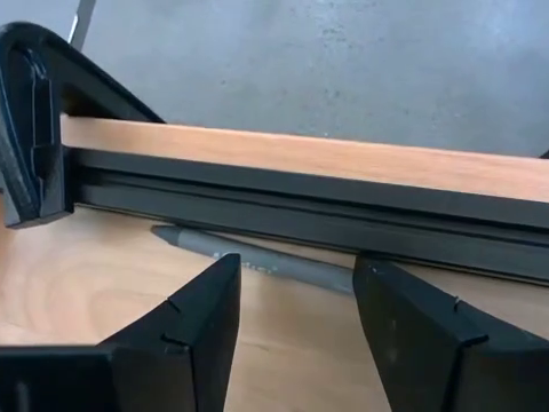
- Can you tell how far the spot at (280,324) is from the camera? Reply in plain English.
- Depth: 121 mm.
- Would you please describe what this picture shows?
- A slim grey pen-like object with a pointed tip lies on a light wooden surface beside a long black rail, with black gripper fingers in the foreground and a grey floor beyond.
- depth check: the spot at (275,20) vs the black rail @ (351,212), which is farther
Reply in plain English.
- I think the spot at (275,20).
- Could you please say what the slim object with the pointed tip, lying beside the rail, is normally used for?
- Most likely writing or drawing.
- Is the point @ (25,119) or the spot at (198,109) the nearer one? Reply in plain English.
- The point @ (25,119) is nearer.
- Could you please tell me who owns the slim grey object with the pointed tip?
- I can't tell who owns it from the photo.
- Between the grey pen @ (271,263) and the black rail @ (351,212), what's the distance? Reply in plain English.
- About 33 mm, straight-line.
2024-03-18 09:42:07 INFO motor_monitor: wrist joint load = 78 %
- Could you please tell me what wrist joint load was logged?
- 78 %
